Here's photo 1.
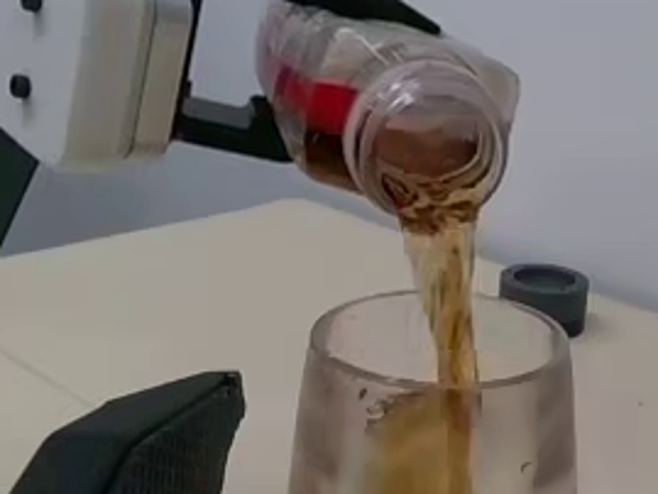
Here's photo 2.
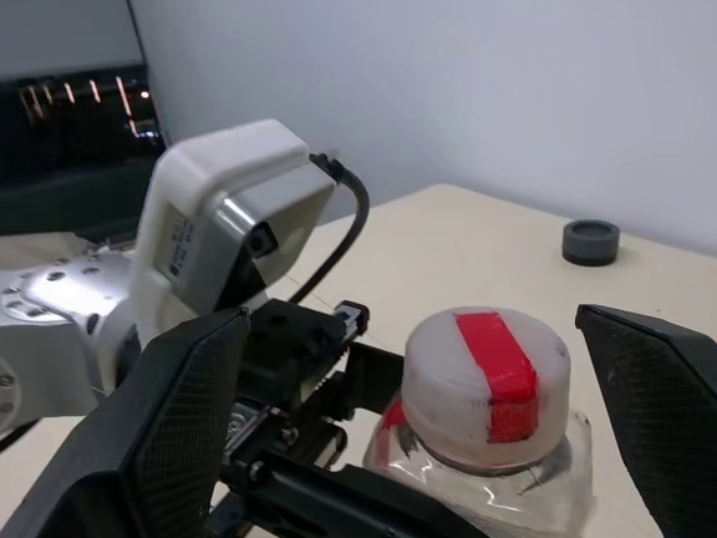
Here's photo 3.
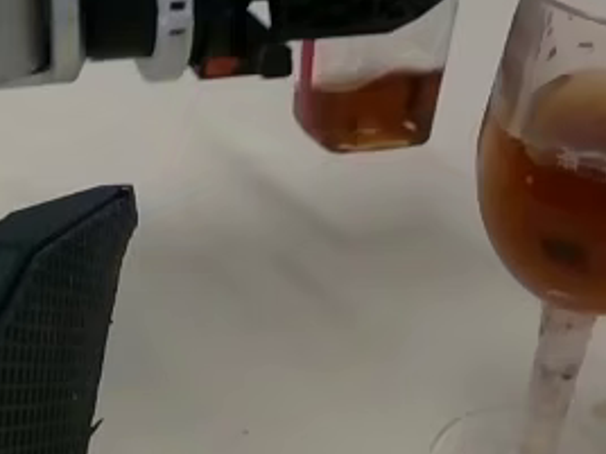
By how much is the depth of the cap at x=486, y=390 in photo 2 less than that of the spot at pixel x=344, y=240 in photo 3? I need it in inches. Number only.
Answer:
12.4
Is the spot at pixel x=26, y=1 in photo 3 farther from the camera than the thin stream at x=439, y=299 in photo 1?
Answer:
yes
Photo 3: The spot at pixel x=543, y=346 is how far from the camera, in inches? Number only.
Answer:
10.5
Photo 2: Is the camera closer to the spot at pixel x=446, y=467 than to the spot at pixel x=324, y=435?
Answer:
yes
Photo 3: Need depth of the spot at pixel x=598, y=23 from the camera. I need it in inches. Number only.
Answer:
7.9
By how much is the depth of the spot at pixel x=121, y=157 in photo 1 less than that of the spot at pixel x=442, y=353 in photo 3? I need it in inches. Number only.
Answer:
5.3
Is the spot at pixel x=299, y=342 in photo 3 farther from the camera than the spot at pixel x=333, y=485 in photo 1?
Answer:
yes
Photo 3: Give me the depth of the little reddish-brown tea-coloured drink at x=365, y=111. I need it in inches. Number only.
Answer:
14.6
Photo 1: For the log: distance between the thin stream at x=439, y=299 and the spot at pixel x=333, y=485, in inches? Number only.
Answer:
1.9
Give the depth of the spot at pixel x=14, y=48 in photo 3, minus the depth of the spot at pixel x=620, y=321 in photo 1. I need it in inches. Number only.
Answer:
-16.6
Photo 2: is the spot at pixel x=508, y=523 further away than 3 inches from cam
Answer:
yes
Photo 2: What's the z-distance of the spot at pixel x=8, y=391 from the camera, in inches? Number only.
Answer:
7.3
